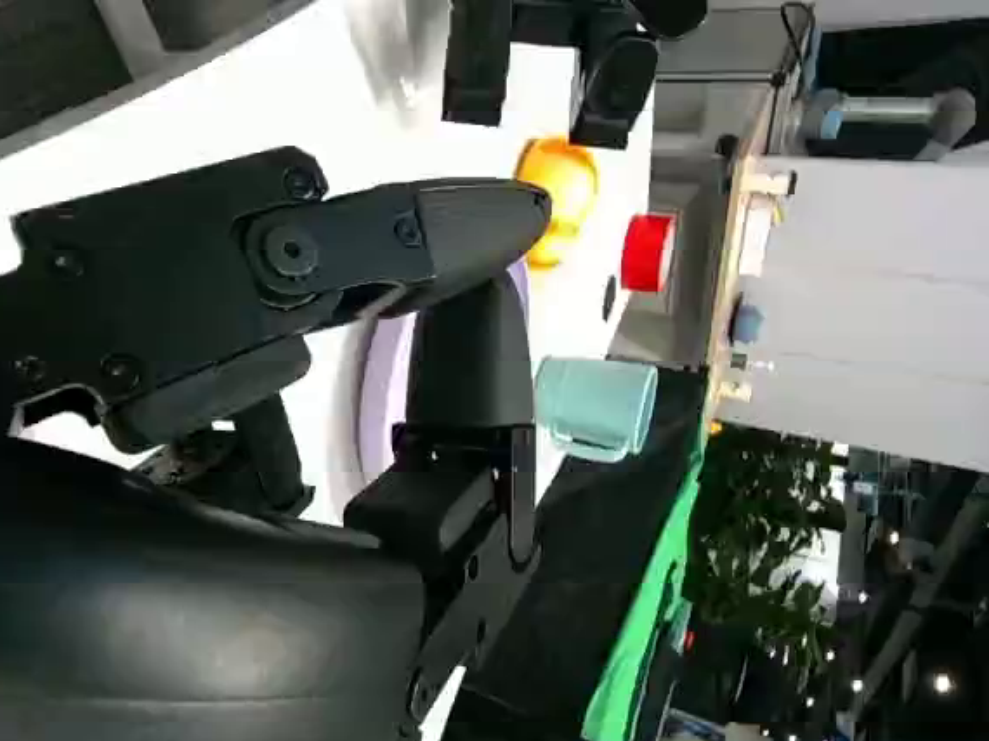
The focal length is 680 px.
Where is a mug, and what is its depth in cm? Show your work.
Position in the image: (599, 405)
Edges: (589, 459), (598, 359)
Apparent size = sqrt((598 - 589)^2 + (459 - 359)^2) = 100 px
True size ≈ 8.9 cm
Depth = focal length * true size / apparent size = 680 * 8.9 / 100 = 60.5 cm
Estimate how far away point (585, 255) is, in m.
0.68
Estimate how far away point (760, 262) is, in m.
2.08
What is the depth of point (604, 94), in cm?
28.8
